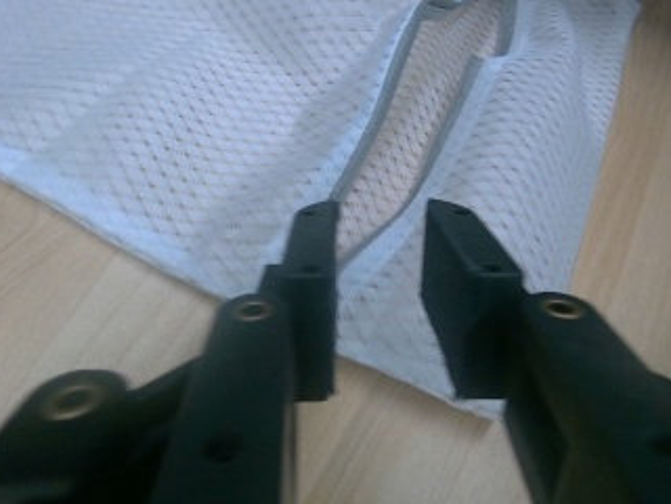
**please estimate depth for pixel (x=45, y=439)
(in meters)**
0.056

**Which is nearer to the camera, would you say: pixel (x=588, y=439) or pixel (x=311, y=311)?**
pixel (x=588, y=439)

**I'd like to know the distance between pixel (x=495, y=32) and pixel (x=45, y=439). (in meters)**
0.246

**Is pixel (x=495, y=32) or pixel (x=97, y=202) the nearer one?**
pixel (x=97, y=202)

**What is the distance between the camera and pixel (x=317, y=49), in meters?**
0.213

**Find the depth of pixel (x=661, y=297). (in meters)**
0.178

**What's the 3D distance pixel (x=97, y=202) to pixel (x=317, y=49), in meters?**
0.118

